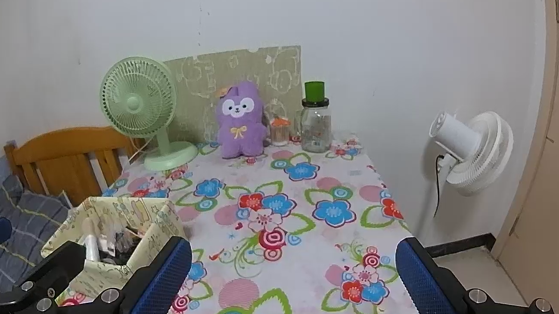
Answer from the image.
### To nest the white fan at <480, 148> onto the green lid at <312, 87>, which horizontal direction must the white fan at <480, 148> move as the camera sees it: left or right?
left

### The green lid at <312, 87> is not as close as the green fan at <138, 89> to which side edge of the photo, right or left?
left

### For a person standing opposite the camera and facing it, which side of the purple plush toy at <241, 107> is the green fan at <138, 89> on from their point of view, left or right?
right

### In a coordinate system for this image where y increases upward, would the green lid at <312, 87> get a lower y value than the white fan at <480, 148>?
no

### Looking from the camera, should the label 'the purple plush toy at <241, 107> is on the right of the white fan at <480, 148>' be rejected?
yes

